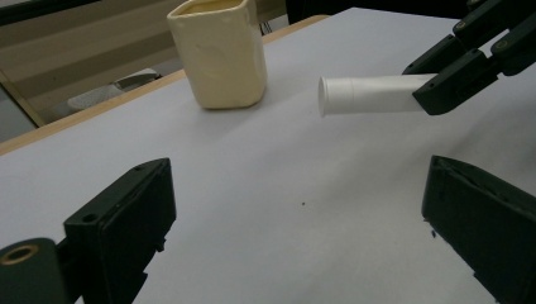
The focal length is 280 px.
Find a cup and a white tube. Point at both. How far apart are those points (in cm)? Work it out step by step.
Cup: at (215, 28), depth ≈ 26.2 cm
White tube: at (378, 94), depth ≈ 17.5 cm
Offset in the image plane ≈ 14.6 cm
Depth offset = 26.2 − 17.5 = 8.7 cm
Straight-line distance = √(offset in the image plane² + depth offset²) = √(14.6² + 8.7²) = 17.0 cm
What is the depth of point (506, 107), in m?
0.257
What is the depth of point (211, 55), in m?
0.280
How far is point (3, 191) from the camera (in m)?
0.278
